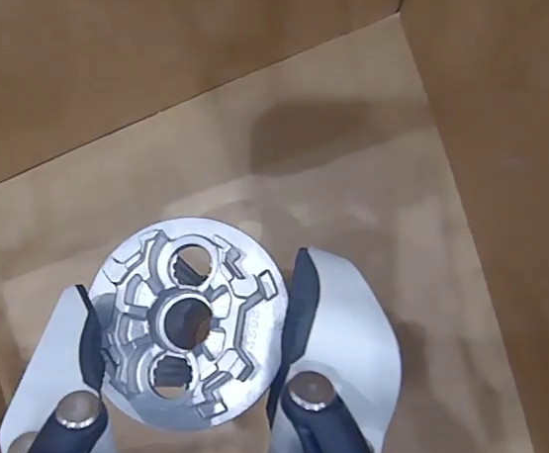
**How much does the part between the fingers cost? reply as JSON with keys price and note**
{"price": null, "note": "can't tell the cost from a photo"}

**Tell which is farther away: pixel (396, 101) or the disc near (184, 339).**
pixel (396, 101)

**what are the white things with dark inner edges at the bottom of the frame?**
Gripper fingers

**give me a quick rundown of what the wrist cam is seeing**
A two-fingered gripper is positioned around a round silver metal part with several holes and raised ridges. The part is inside what looks like a brown cardboard box. Apart from the gripper and that part, the visible area of the box looks empty.

